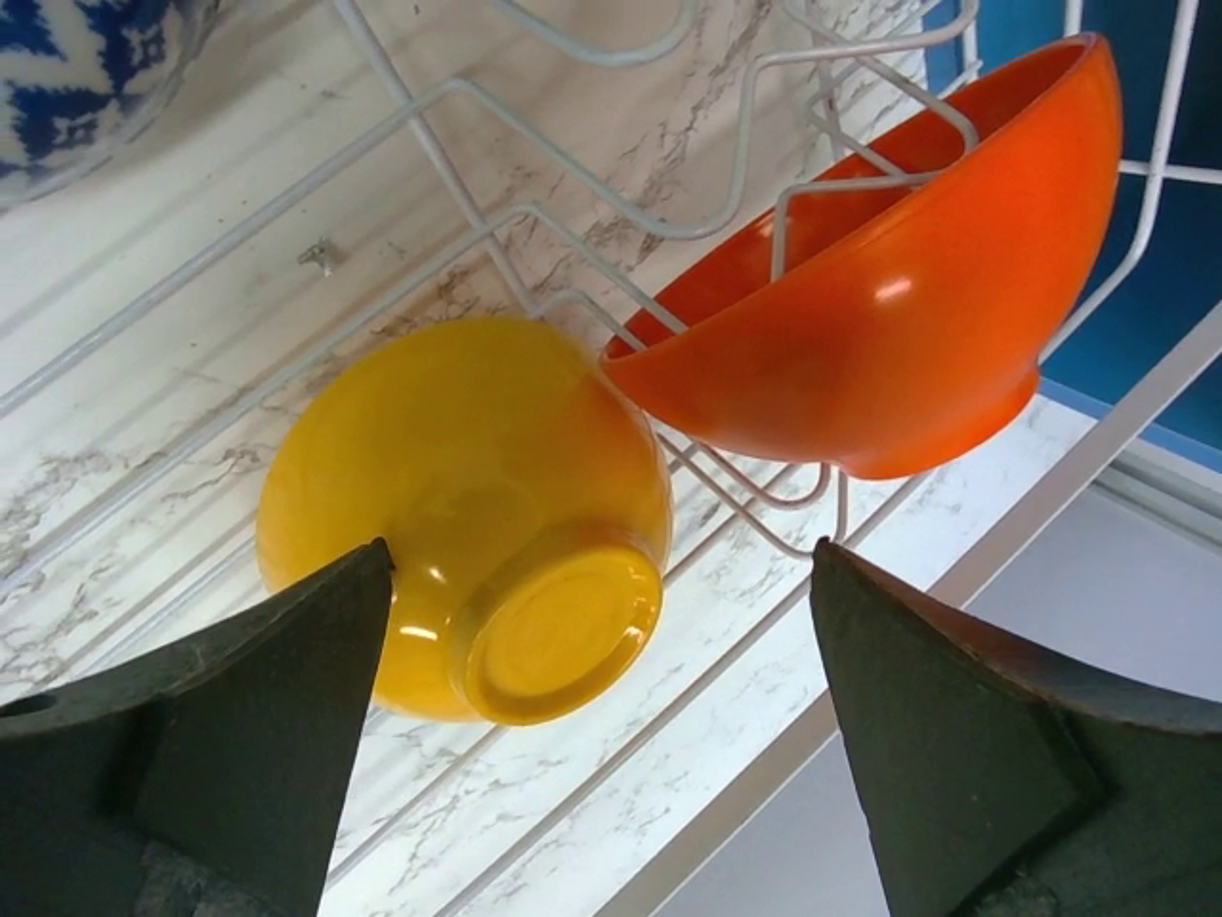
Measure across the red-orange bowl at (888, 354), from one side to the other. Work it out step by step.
True size ~ 6.2 cm
Opposite edges: (846, 192), (1000, 426)
Size in pixels = sqrt((1000 - 846)**2 + (426 - 192)**2) = 280 px
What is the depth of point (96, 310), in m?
0.160
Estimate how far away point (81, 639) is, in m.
0.193
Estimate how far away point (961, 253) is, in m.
0.114
